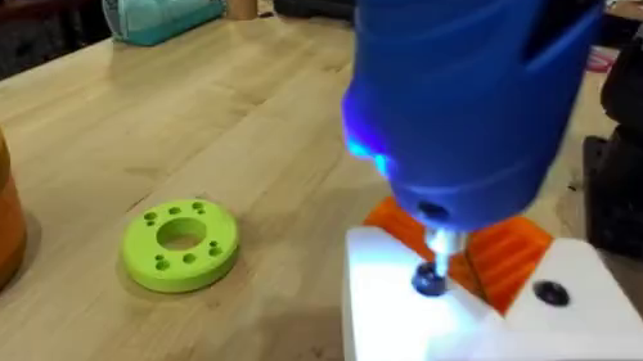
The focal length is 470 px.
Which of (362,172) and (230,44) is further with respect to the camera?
(230,44)

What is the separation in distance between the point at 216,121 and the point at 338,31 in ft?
1.23

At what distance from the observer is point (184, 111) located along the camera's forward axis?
560 mm

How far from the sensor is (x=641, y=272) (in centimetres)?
38.9

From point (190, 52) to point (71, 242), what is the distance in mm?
407

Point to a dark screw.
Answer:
(428,279)

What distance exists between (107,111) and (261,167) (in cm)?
21.4

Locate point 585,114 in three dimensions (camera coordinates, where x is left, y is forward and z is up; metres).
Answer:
(-0.355, 0.623, 0.088)

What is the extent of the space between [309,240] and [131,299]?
142mm

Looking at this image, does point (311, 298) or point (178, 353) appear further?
point (311, 298)

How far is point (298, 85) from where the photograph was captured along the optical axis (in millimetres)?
639

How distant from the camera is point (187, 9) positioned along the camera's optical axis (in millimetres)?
751

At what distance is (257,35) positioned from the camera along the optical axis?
2.553 feet

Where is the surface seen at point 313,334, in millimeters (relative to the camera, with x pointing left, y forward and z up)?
(6, 323, -105)

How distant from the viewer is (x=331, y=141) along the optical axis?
52.4 cm

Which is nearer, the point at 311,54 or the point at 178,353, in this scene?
the point at 178,353

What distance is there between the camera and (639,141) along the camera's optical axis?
413mm

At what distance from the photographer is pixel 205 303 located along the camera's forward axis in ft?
1.11
